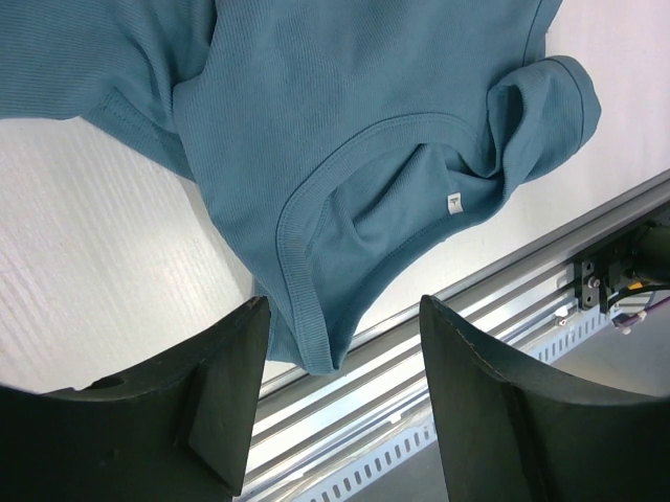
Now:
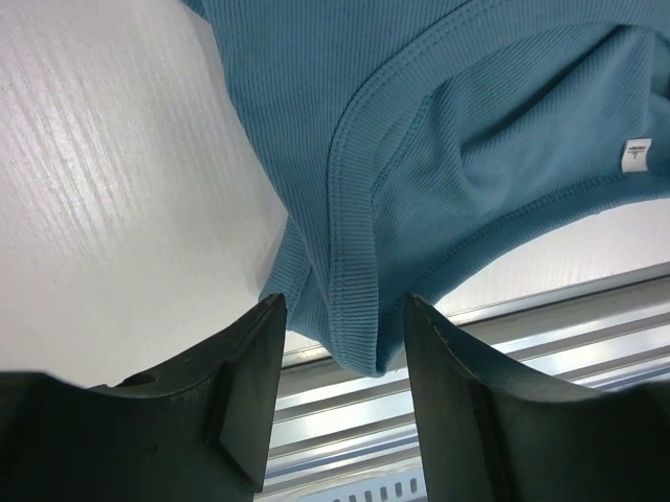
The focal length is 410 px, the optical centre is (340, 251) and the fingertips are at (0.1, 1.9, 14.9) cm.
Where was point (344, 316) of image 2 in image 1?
[306, 338]
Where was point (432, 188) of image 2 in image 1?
[341, 248]
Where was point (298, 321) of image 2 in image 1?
[275, 352]
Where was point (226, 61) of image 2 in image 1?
[208, 202]
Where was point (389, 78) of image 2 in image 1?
[304, 193]
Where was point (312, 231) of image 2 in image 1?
[277, 291]
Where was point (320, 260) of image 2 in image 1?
[286, 307]
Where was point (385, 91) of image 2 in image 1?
[302, 200]
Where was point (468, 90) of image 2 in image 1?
[349, 189]
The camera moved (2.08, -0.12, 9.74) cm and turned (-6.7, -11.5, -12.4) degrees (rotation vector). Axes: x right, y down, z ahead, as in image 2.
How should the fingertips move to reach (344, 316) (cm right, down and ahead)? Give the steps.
Same point in image 1: (306, 338)
Lens distortion: small
With the camera's turn undone = (306, 338) rotated by (6.7, 11.5, 12.4) degrees = (375, 289)
Shift in x = 375 - 344 = 31 px
Pixels from centre = 375 - 340 = 35 px
Depth = (focal length * move right - pixels from centre * move ahead) / shift = (410 * 2.08 - 35 * 9.74) / 31 = (852.8 - 340.9) / 31 = 511.9 / 31 = 16.5 cm
Right of the camera = (x - centre x) * depth / focal length = (344 - 340) * 16.5 / 410 = 0.2 cm
Down from the camera = (y - centre y) * depth / focal length = (316 - 251) * 16.5 / 410 = 2.6 cm
Offset = (right, down, depth) - fingertips = (0.2, 2.6, 16.5) - (0.1, 1.9, 14.9) = (0.1, 0.7, 1.6) cm
Is that point where the fingertips would close? maybe
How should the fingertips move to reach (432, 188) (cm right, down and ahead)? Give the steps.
Same point in image 1: (341, 248)
Lens distortion: small
With the camera's turn undone = (341, 248) rotated by (6.7, 11.5, 12.4) degrees = (430, 209)
Shift in y = 209 - 188 = 21 px
Pixels from centre = 209 - 251 = -42 px
Depth = (focal length * move down - pixels from centre * move ahead) / shift = (410 * (-0.12) - (-42) * 9.74) / 21 = (-49.2 - (-409.08)) / 21 = 359.88 / 21 = 17.1 cm
Right of the camera = (x - centre x) * depth / focal length = (432 - 340) * 17.1 / 410 = 3.8 cm
Down from the camera = (y - centre y) * depth / focal length = (188 - 251) * 17.1 / 410 = -2.6 cm
Offset = (right, down, depth) - fingertips = (3.8, -2.6, 17.1) - (0.1, 1.9, 14.9) = (3.7, -4.5, 2.2) cm
Is that point where the fingertips would close? no
